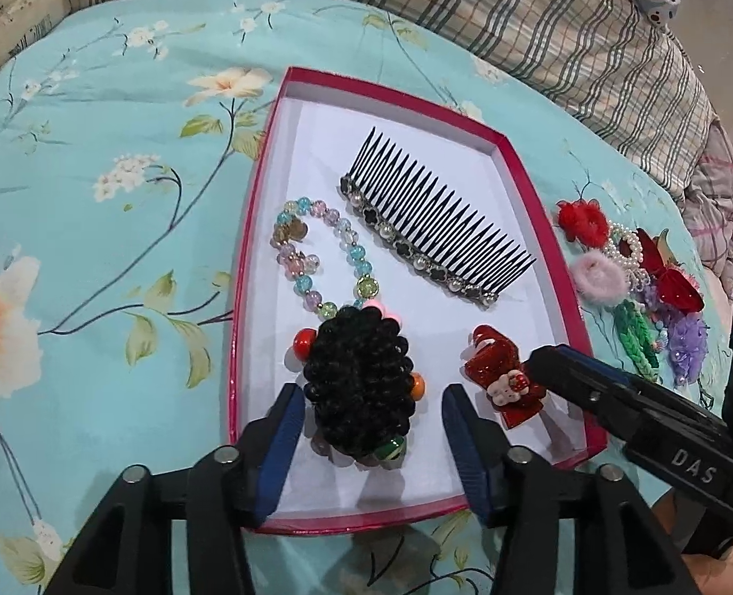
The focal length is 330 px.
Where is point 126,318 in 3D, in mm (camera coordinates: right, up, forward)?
(-112, -9, 123)

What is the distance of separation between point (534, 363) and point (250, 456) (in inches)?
5.04

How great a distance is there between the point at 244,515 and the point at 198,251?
0.130 meters

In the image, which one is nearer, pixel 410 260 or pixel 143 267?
pixel 143 267

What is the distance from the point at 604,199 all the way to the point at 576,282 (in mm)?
173

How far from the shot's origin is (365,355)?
132 millimetres

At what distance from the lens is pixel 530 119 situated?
12.74 inches

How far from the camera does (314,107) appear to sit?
0.227 m

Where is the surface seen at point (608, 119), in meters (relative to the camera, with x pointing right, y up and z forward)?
(0.435, 0.328, 0.409)

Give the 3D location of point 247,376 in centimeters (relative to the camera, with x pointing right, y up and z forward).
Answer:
(-5.1, -3.4, 13.2)

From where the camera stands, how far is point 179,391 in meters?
0.119

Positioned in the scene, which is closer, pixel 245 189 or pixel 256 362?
pixel 256 362

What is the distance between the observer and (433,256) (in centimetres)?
18.7

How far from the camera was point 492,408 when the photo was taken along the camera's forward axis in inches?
6.53

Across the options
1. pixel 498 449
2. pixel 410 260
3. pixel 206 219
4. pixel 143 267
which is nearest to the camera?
pixel 498 449

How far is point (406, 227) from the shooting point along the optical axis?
18.8 centimetres

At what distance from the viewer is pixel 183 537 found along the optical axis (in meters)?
0.089

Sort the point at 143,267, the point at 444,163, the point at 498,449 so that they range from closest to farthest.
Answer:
the point at 498,449, the point at 143,267, the point at 444,163

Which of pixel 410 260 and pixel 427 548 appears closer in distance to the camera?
pixel 427 548

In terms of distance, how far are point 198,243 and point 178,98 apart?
0.141 meters

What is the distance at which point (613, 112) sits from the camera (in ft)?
1.304

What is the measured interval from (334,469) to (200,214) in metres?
0.146
